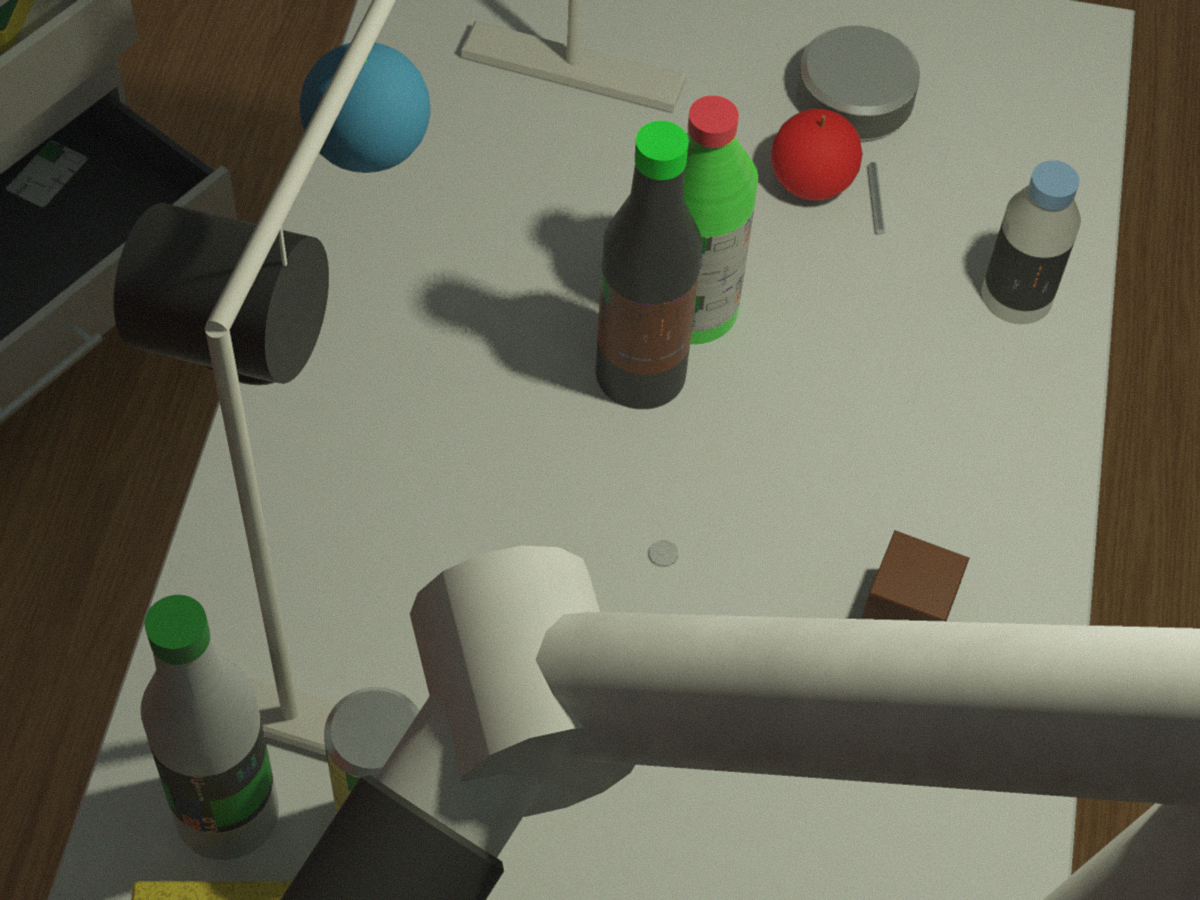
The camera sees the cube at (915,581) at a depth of 130 cm.
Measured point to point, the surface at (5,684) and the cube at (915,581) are 129 cm apart.
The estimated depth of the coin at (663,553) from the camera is 136 cm.
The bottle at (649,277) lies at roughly 130 cm from the camera.
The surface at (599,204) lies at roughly 151 cm from the camera.
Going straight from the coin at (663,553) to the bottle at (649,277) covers 18 cm.
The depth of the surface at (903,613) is 130 cm.
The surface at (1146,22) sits 287 cm from the camera.
